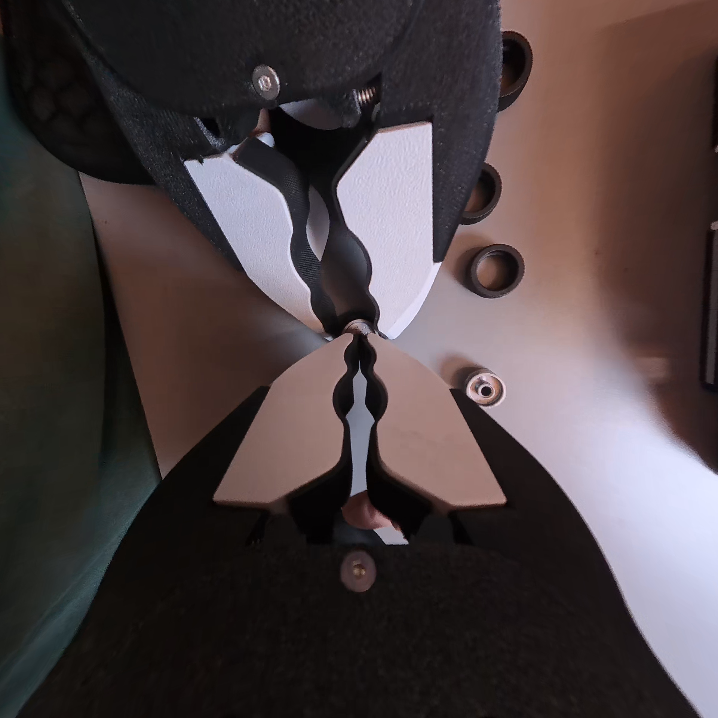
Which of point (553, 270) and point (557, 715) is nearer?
point (557, 715)

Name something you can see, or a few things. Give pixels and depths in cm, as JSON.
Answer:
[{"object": "open", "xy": [497, 276], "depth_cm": 14.3}]

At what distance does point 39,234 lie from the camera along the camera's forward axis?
0.153m

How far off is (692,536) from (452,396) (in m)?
0.166

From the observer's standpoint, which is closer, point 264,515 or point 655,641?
point 264,515

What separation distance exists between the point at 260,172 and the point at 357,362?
7.2 cm

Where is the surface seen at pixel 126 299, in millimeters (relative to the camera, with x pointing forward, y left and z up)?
(179, 138, 35)

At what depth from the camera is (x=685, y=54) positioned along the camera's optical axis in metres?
0.118

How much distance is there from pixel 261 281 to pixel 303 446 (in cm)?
7.3

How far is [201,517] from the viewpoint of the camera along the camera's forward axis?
2.40 inches

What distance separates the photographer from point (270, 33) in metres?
0.058

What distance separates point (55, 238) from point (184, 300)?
6.8 cm

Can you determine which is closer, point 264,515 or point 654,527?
point 264,515

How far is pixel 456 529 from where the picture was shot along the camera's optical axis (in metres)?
0.060

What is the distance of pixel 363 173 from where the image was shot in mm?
80

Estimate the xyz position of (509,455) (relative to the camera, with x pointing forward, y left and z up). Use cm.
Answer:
(7.4, -3.7, -2.4)

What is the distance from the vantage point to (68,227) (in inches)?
6.46

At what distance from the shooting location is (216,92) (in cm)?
6.7
